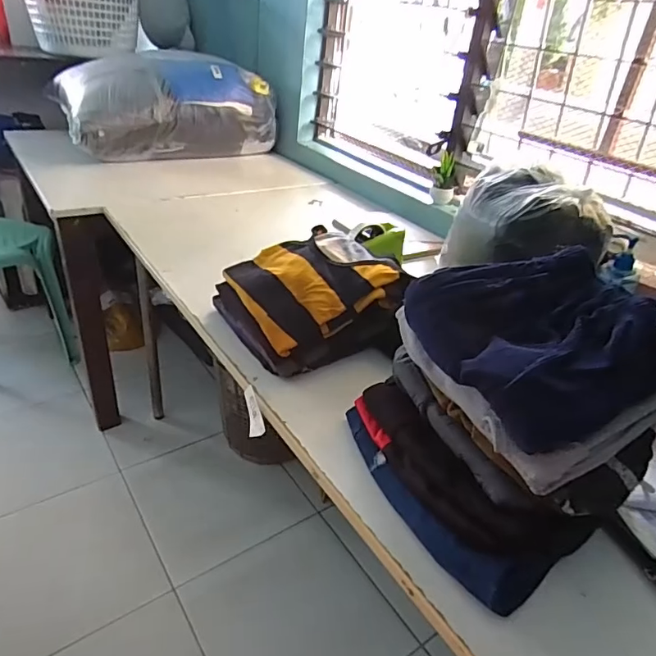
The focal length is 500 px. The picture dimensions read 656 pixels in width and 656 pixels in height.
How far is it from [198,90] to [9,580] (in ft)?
4.42

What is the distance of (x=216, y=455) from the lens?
56.91 inches

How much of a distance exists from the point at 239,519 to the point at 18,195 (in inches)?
56.21

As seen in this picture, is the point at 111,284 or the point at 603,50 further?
the point at 111,284

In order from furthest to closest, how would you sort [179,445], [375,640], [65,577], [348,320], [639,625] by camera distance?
1. [179,445]
2. [65,577]
3. [375,640]
4. [348,320]
5. [639,625]

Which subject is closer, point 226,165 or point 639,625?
point 639,625

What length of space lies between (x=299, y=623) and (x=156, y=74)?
1455 millimetres

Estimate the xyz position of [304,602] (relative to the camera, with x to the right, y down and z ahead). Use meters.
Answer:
(-0.051, 0.598, 1.086)

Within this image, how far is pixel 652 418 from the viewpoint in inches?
17.87

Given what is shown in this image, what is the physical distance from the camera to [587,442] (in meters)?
0.41

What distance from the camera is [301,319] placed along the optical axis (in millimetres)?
706

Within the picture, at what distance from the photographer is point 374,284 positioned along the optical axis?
0.71m

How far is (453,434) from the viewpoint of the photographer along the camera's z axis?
51.8 cm

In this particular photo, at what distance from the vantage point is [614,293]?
0.47 meters

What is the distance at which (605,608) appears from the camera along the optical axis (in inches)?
19.00

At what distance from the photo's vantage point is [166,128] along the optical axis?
143.8cm

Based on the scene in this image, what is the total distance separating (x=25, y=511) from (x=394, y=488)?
1.15 m

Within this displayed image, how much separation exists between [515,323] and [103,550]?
3.841 ft

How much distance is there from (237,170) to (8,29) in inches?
40.60

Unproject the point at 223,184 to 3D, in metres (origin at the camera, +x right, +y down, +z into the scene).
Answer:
(-0.354, -0.485, 1.687)

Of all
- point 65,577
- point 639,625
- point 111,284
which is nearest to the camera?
point 639,625

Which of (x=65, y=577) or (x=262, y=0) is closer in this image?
(x=65, y=577)

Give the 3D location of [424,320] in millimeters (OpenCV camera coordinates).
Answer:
(96, -8, 497)
